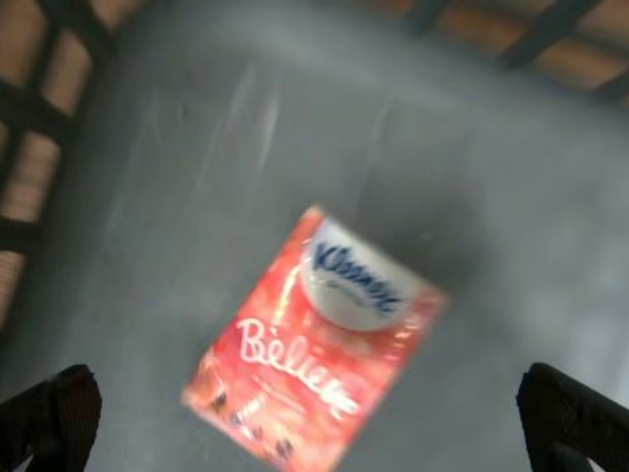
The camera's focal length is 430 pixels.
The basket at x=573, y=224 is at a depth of 20 centimeters.
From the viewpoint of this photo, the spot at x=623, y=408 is 7 centimeters away.
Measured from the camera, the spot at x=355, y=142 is 18 centimeters away.
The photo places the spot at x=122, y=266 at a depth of 18 centimeters.
